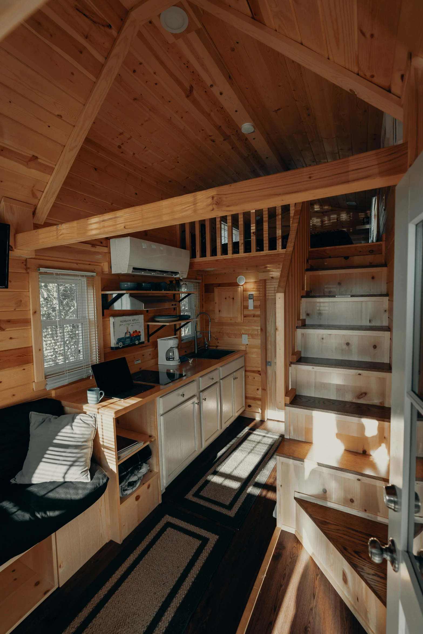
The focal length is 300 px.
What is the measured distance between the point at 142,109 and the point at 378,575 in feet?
11.2

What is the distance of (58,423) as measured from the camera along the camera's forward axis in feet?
6.84

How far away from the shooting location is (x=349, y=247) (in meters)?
2.85

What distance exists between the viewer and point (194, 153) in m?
3.15

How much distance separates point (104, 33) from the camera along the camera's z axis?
5.80 ft

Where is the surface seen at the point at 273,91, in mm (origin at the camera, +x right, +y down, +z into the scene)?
(499, -1814, 2414)

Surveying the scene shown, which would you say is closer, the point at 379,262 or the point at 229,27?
the point at 229,27

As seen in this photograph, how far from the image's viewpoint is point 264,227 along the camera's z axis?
3131 millimetres

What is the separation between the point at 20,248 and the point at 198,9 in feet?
6.11

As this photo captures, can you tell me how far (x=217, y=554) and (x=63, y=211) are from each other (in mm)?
2772

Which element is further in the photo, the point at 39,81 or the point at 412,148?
the point at 39,81

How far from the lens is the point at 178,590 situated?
1.79m

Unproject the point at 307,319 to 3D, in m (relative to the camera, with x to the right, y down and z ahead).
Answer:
(0.84, 0.02, 2.62)

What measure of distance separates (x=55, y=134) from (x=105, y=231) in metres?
0.96

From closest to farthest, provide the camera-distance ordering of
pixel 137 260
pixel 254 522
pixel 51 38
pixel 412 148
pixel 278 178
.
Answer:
pixel 412 148 < pixel 278 178 < pixel 51 38 < pixel 254 522 < pixel 137 260

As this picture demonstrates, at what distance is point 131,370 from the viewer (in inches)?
123

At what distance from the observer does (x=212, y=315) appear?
14.8 ft

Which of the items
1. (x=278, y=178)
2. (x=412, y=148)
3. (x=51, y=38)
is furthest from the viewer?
(x=51, y=38)

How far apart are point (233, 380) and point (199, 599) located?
2355 mm

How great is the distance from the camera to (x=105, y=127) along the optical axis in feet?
8.21

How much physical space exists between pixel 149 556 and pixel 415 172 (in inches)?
99.6

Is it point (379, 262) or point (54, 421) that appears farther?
point (379, 262)

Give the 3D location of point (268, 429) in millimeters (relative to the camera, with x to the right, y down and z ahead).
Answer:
(749, 1471, 3934)
